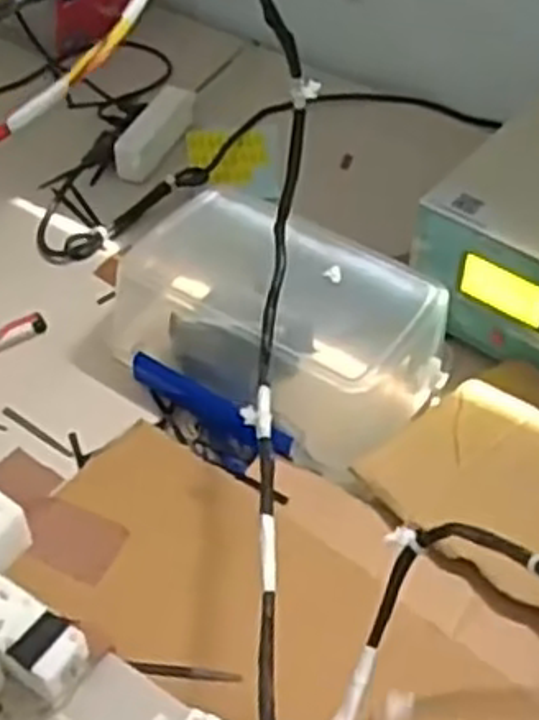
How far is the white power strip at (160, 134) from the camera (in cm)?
102.3
